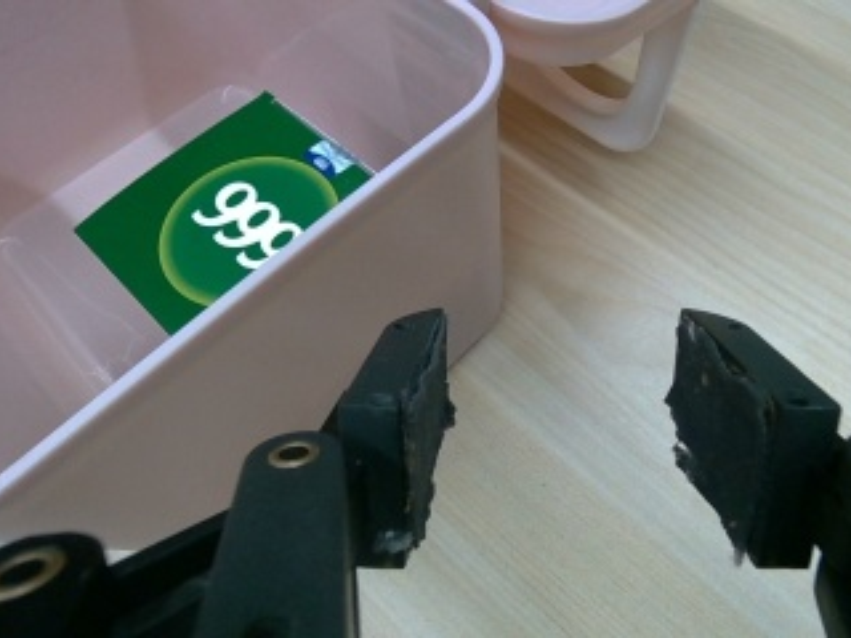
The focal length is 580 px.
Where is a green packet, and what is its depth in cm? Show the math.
Location: (208, 213)
Endpoints: (123, 280), (317, 131)
Size in the image = sqrt((317 - 123)**2 + (280 - 131)**2) = 245 px
Physical size ~ 7.3 cm
Distance = focal length * physical size / size in the image = 580 * 7.3 / 245 = 17.3 cm
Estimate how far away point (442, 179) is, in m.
0.134
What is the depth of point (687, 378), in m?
0.096
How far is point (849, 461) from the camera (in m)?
0.066
